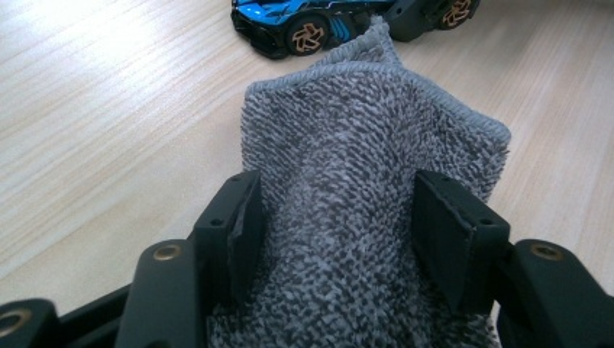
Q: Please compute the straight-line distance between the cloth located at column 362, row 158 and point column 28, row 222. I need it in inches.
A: around 5.0 inches
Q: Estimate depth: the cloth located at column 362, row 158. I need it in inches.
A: around 3.1 inches
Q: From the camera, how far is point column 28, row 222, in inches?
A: around 4.6 inches
